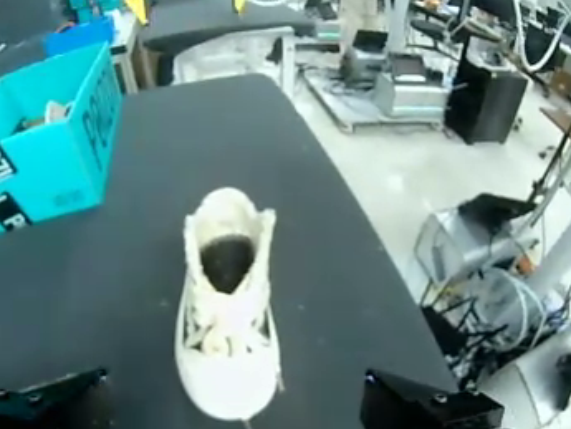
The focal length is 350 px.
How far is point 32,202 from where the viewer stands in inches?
16.73

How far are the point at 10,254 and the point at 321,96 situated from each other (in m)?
2.058

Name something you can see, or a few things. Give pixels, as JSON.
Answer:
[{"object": "shoe", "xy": [230, 294]}]

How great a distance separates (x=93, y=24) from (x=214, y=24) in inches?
21.46

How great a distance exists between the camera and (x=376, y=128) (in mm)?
2090

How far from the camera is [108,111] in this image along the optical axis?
587mm

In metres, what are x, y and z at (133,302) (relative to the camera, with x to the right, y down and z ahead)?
(-0.176, 0.100, 0.370)

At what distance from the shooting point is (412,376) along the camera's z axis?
0.322 metres

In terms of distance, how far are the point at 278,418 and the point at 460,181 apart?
6.056ft

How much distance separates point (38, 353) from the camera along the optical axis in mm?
307

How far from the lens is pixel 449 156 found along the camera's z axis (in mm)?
1948

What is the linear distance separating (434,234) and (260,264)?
990 mm

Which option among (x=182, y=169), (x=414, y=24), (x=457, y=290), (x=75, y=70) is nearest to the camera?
(x=182, y=169)

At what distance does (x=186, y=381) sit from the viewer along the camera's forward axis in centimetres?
27.9

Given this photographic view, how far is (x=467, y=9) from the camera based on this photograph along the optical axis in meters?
1.720

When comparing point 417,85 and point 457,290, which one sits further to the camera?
point 417,85

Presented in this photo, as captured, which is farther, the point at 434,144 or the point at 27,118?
the point at 434,144

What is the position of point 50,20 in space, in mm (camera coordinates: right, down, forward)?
(-1089, -1009, 1240)
